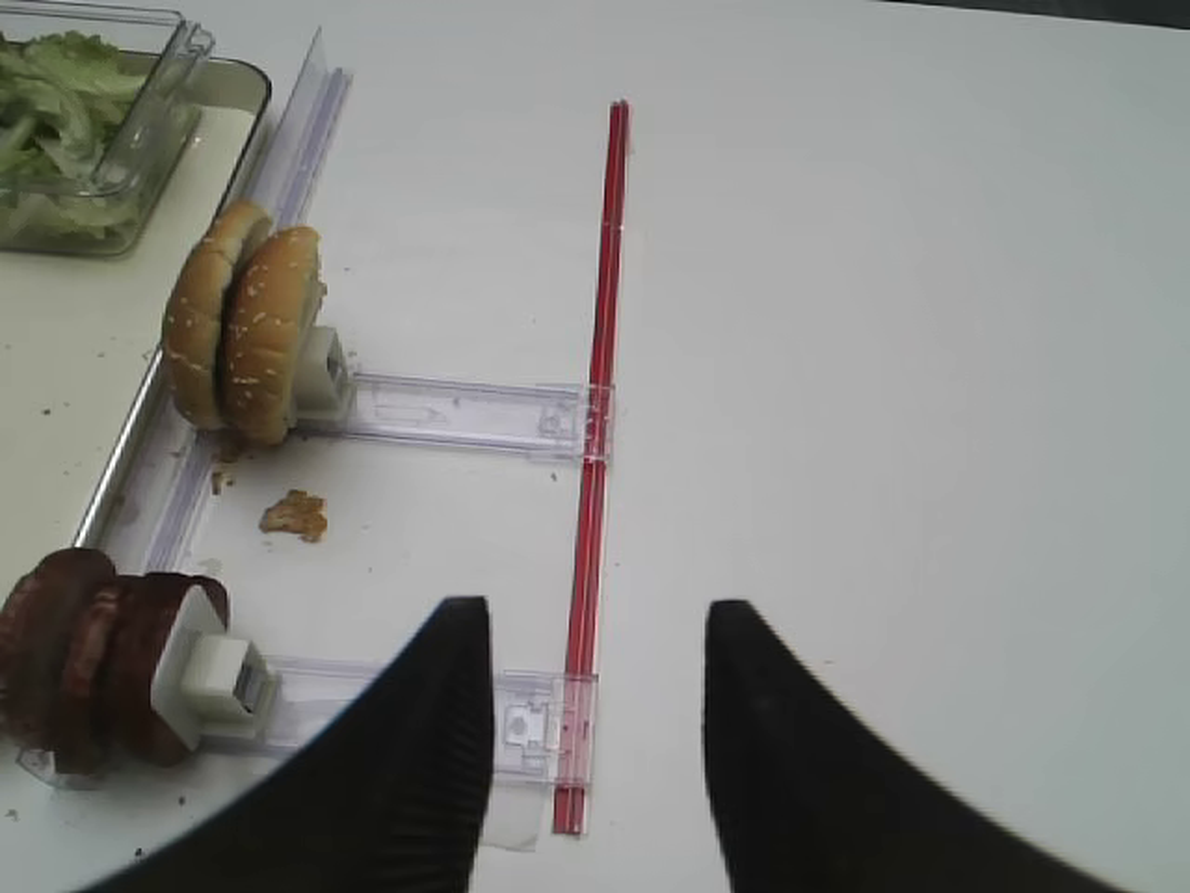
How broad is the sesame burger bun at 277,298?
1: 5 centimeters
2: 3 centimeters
2
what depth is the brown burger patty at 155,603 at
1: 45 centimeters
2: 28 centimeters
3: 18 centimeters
2
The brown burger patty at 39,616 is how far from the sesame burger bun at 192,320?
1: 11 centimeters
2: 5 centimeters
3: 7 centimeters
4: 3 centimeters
1
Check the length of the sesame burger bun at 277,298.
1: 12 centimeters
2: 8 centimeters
2
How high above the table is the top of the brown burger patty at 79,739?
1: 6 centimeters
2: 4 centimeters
1
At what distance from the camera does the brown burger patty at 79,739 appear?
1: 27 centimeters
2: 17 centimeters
1
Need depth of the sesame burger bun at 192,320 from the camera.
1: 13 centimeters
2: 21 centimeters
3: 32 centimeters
3
